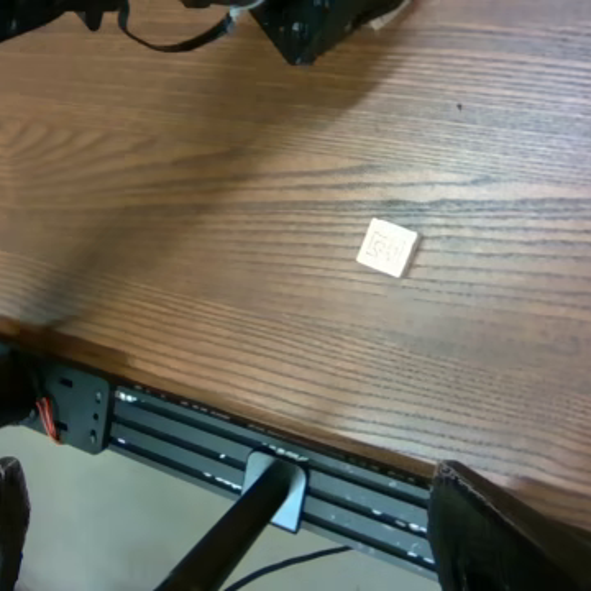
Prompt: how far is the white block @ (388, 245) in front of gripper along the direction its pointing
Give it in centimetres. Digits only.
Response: 25.0

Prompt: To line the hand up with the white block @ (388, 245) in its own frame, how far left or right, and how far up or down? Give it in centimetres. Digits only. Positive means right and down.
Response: (10.2, 4.2)

